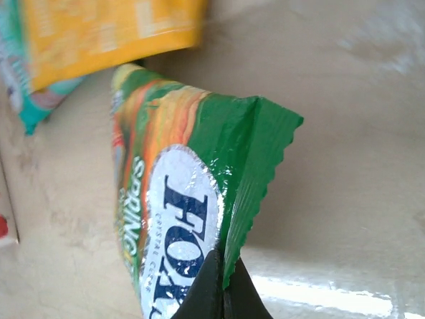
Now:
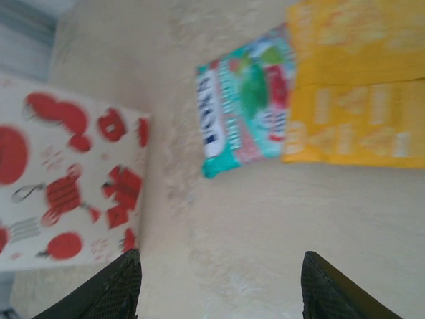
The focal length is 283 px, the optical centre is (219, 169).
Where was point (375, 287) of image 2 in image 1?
hidden
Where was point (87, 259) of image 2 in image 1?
out of view
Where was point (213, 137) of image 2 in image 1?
[10, 89]
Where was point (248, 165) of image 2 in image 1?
[62, 109]
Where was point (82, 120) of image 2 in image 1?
out of view
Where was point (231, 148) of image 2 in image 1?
[26, 94]
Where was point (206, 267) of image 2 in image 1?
[64, 225]
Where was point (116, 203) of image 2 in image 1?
out of view
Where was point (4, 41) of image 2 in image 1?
out of view
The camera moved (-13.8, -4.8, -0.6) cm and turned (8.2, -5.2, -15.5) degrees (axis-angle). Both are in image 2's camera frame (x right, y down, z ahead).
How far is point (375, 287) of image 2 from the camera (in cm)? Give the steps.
Same point in image 1: hidden, so can't triangulate
Depth ≈ 20.7 cm
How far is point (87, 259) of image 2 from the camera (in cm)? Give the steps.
Same point in image 1: out of view, so can't triangulate
Depth ≈ 32.5 cm
